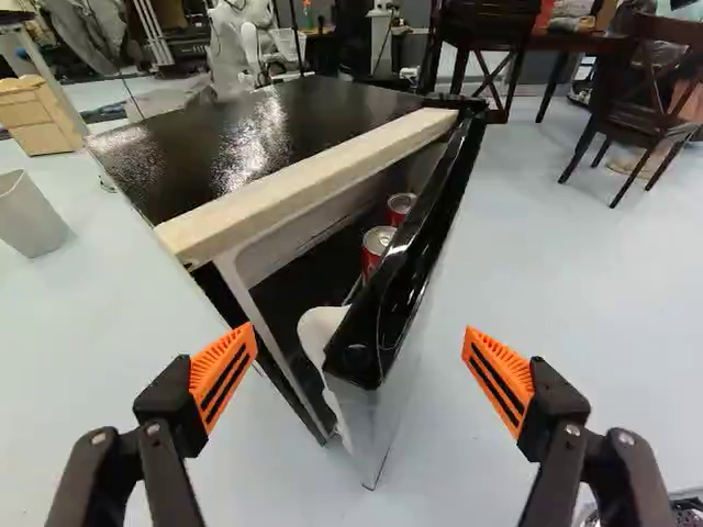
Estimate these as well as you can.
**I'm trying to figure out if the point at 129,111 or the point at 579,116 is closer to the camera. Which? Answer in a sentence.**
Between the point at 129,111 and the point at 579,116, the lens is nearest to the point at 579,116.

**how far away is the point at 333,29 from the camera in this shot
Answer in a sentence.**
Along the camera's viewing axis, the point at 333,29 is 216 cm out.

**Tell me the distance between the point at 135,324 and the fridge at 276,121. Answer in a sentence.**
The distance of the point at 135,324 from the fridge at 276,121 is about 111 cm.

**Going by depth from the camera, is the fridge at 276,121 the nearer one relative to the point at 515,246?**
yes

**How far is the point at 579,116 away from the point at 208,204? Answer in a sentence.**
A string stretched from the point at 579,116 to the point at 208,204 would measure 376 cm.

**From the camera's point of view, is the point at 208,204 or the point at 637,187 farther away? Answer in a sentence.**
Looking at the point at 637,187 and the point at 208,204, the one further back is the point at 637,187.

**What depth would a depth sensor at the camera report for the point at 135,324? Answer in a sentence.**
The camera is separated from the point at 135,324 by 104 cm.

